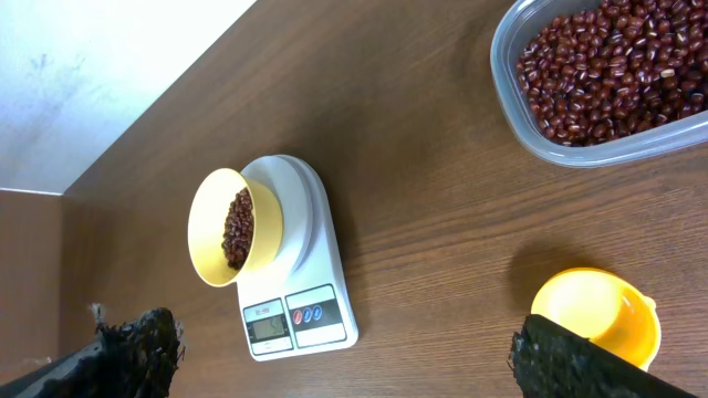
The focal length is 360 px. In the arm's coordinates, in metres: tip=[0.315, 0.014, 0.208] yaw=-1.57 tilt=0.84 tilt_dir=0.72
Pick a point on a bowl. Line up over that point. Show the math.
Bowl: at (586, 299)
Where the gripper would land: (523, 284)
Error right in the image ≈ 0.040 m
Error up in the image ≈ -0.007 m
Image right, in the arm's axes = (cos(yaw), sin(yaw)) = (cos(-1.57), sin(-1.57)) = (0.001, -1.000)
Image up, in the arm's axes = (-sin(yaw), cos(yaw)) = (1.000, 0.001)
Move = error right · image right + error up · image up = 0.040 · (0.001, -1.000) + (-0.007) · (1.000, 0.001) = (-0.007, -0.040) m
Goal = tip + move = (0.315, 0.014) + (-0.007, -0.040) = (0.308, -0.026) m
Length of the move = √((-0.007)² + (-0.040)²) = 0.041 m
Lined up before moving (within 0.02 m)? 0.041 ≥ 0.02, so no
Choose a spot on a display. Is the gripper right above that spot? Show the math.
Display: at (269, 326)
Where the gripper would land: (523, 284)
Error right in the image ≈ -0.259 m
Error up in the image ≈ -0.057 m
Image right, in the arm's axes = (cos(yaw), sin(yaw)) = (cos(-1.57), sin(-1.57)) = (0.001, -1.000)
Image up, in the arm's axes = (-sin(yaw), cos(yaw)) = (1.000, 0.001)
Move = error right · image right + error up · image up = -0.259 · (0.001, -1.000) + (-0.057) · (1.000, 0.001) = (-0.057, 0.259) m
Goal = tip + move = (0.315, 0.014) + (-0.057, 0.259) = (0.258, 0.273) m
Length of the move = √((-0.057)² + 0.259²) = 0.265 m
Lined up (within 0.02 m)? 0.265 ≥ 0.02, so no
